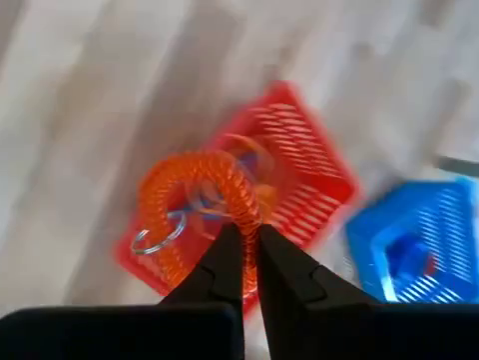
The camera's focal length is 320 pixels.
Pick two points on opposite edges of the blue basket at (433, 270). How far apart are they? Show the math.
Actual span ≈ 12.3 cm
Edges: (352, 252), (475, 238)
Span in the image = √((475 − 352)² + (252 − 238)²) = 124 px
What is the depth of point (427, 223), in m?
0.338
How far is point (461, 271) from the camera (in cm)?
33.9
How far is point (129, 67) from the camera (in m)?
0.217
